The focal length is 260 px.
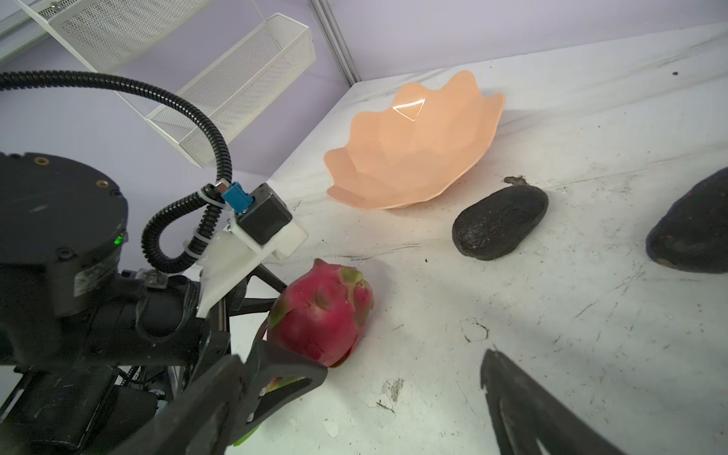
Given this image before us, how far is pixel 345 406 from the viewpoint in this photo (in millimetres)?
240

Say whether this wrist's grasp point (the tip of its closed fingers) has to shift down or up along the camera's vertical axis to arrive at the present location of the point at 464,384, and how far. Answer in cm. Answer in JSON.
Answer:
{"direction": "down", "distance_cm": 7.3}

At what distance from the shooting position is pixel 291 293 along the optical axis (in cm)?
22.4

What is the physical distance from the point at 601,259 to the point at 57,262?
357 mm

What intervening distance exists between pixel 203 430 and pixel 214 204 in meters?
0.141

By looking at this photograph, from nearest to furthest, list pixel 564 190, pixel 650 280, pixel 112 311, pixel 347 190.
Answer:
pixel 112 311, pixel 650 280, pixel 564 190, pixel 347 190

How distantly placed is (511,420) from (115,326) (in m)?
0.213

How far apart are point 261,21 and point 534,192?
62.3 cm

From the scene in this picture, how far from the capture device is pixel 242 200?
0.604 feet

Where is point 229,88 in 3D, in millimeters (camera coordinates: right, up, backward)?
(-265, 256, -520)

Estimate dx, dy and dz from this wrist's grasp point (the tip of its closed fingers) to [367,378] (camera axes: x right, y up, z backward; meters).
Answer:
(0.008, -0.089, -0.151)

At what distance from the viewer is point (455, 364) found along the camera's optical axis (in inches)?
8.66

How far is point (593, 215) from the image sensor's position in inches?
9.50

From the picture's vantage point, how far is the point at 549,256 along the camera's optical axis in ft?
0.780

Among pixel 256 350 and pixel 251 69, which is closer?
pixel 256 350

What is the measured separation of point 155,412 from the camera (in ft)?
1.002

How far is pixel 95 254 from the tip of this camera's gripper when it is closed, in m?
0.134

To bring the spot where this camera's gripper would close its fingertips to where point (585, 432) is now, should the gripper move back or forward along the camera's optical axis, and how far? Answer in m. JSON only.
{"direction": "back", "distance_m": 0.041}

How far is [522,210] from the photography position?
0.236 metres

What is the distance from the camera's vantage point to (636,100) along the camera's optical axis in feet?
0.966

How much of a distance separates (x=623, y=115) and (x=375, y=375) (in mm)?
383

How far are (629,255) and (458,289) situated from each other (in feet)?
0.448

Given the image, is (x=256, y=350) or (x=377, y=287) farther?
(x=377, y=287)

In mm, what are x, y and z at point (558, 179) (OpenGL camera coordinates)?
(219, 45, -280)

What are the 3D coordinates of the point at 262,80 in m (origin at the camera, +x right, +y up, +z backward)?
(-0.184, 0.254, -0.487)

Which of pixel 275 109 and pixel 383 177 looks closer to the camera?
pixel 383 177

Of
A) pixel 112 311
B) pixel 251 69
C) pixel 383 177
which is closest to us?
pixel 112 311
